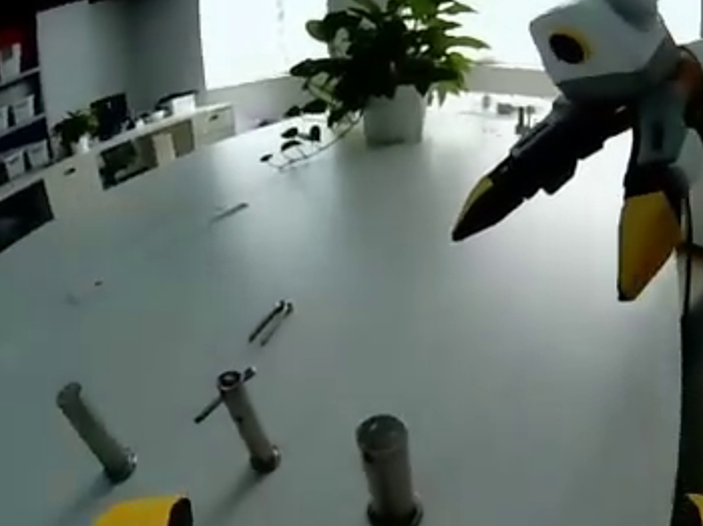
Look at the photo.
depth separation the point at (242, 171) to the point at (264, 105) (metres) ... 2.729
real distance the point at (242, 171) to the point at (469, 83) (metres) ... 2.013
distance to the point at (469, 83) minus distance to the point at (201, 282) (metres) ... 1.953
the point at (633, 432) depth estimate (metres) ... 0.190
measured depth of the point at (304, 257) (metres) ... 0.437
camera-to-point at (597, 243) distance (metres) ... 0.401
